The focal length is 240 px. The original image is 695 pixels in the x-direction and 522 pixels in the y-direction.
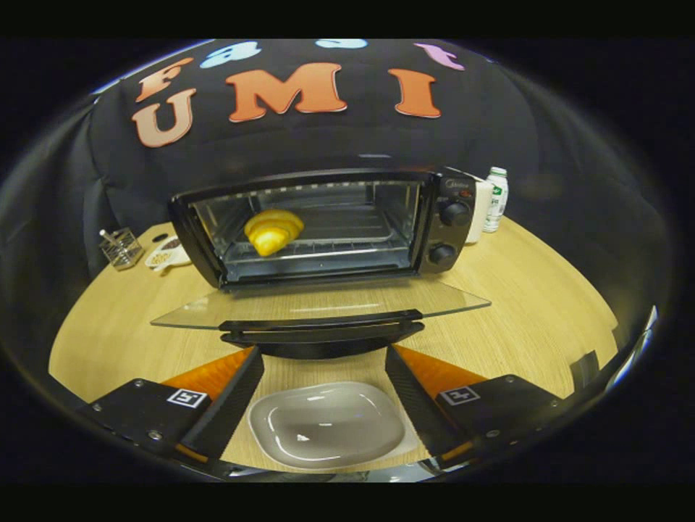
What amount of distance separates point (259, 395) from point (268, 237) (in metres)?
0.23

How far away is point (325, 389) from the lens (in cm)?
20.0

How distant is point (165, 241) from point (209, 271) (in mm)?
398

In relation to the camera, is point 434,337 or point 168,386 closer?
point 168,386

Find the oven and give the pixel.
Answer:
(318, 225)

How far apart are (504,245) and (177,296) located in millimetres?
712

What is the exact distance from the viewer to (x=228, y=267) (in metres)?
0.32

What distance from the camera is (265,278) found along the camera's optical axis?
336mm

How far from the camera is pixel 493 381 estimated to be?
8.0 cm

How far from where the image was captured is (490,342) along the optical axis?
257 millimetres

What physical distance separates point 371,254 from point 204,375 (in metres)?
0.30

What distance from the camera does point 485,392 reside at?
0.07 meters

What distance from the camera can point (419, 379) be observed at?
0.10 m

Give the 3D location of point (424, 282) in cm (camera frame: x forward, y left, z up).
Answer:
(37.3, -12.7, -3.9)

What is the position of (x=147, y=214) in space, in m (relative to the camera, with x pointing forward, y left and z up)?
(0.776, 0.899, 0.258)

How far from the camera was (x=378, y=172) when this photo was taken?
0.25 metres

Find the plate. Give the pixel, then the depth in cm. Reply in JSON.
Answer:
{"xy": [326, 423], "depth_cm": 16.9}

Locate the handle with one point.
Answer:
[321, 334]
